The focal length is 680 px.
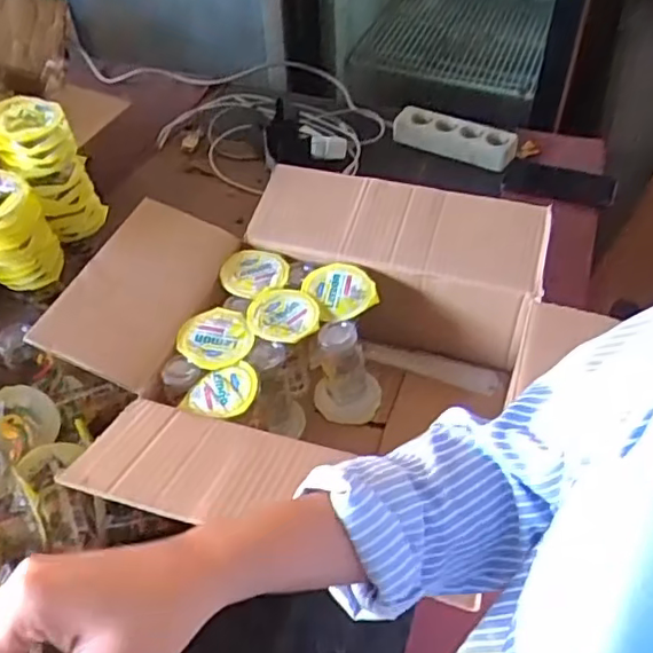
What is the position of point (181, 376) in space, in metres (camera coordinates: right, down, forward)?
(-0.142, 0.049, 0.667)

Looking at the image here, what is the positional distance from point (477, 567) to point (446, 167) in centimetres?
88.5

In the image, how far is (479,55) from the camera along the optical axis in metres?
1.544

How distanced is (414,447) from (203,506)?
20.4 cm

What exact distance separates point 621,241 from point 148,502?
0.982 meters

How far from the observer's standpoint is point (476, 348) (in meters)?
0.791

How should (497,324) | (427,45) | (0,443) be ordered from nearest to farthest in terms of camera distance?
(0,443) → (497,324) → (427,45)

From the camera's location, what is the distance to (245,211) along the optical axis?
1.050 metres

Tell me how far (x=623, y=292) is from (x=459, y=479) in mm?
953

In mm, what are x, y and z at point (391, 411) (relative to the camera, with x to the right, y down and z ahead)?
(73, 96, 767)

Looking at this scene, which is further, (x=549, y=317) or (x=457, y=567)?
(x=549, y=317)

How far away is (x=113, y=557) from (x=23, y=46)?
3.127 ft

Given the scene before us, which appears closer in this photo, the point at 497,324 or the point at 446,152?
the point at 497,324

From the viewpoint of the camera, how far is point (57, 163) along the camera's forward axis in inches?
28.79

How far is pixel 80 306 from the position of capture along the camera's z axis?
2.218 feet

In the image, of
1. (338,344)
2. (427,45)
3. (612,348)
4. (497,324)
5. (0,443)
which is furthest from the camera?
(427,45)

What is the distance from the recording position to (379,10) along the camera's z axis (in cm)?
181.5

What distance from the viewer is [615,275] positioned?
119.4 cm

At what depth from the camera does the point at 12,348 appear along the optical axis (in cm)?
70.9

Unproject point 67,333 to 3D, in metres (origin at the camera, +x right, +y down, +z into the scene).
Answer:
(-0.245, 0.007, 0.644)

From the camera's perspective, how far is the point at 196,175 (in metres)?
1.085

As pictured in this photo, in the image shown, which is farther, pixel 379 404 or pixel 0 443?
pixel 379 404

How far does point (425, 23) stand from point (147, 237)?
1.195 meters
